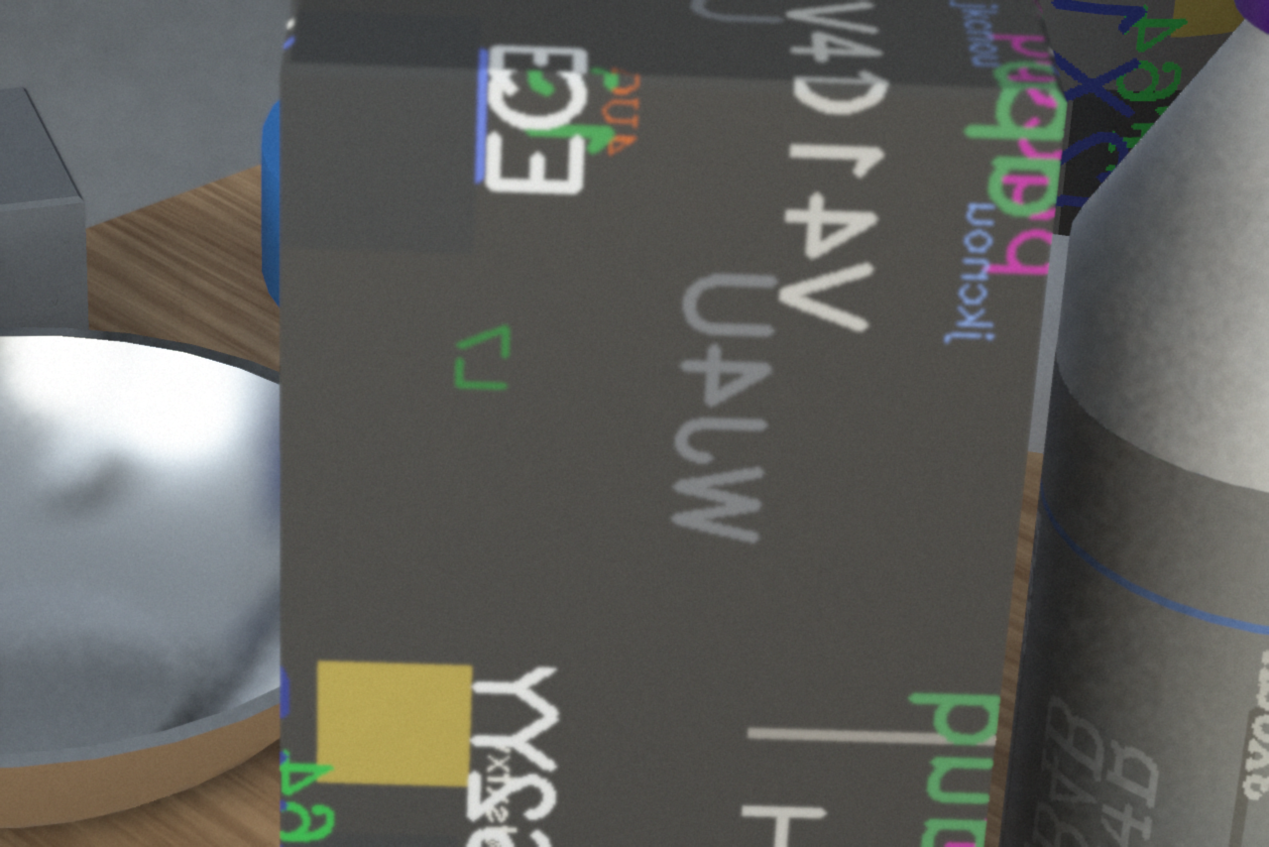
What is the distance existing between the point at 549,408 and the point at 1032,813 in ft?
0.52

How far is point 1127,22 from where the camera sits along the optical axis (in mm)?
584

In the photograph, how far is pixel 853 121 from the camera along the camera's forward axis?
1.078 ft

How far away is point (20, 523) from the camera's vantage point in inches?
22.62

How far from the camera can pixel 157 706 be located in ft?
1.77

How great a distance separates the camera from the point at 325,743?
36.0cm

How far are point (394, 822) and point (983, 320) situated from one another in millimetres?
77

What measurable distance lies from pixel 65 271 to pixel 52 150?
0.02 meters

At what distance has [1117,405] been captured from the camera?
1.456 ft

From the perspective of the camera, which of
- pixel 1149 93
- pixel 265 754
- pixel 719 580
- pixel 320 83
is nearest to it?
pixel 320 83

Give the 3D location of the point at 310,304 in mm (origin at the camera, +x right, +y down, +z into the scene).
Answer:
(-29, -11, 337)

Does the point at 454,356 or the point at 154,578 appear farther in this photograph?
the point at 154,578

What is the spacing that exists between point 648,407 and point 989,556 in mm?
35

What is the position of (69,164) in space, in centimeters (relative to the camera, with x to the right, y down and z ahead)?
(-41.2, -18.9, 276.6)

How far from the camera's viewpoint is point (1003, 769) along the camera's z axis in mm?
543

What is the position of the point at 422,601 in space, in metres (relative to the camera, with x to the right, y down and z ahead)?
(-0.020, 0.017, 0.352)

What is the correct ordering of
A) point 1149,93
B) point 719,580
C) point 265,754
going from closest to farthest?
1. point 719,580
2. point 265,754
3. point 1149,93

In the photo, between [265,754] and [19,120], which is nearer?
[265,754]

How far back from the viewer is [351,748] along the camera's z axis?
0.36 m

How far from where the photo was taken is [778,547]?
350 mm

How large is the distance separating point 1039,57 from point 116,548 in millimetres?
268

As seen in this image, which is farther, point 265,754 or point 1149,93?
point 1149,93

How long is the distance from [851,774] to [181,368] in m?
0.24
